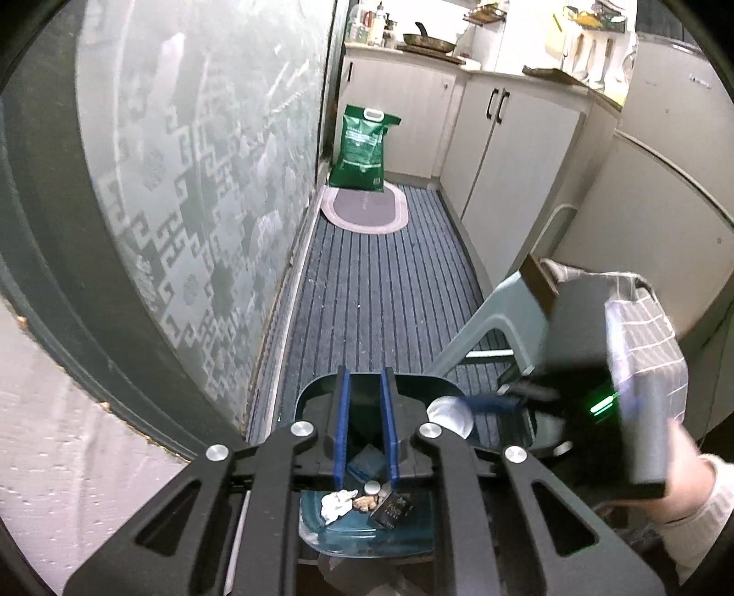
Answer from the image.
Which object, pixel (454, 297) or the dark packet at (390, 508), has more distance to the camera?
A: the dark packet at (390, 508) B: pixel (454, 297)
B
How much farther off is pixel (328, 125) than pixel (163, 321)?
A: 48 cm B: 105 cm
B
Could you estimate how far pixel (197, 96) is from the camera?
A: 22 cm B: 15 cm C: 7 cm D: 10 cm
B
From where the camera sits, does pixel (296, 451) lie nearer than pixel (252, 333)?
A: No B: Yes
B
Estimate depth: pixel (309, 94).
A: 21 cm B: 55 cm C: 34 cm
B
Checking: how far is the dark packet at (390, 508) from pixel (197, 96)?
A: 18 cm B: 33 cm C: 63 cm
C
How far from pixel (328, 125) is pixel (309, 94)?
A: 78 cm B: 115 cm
A
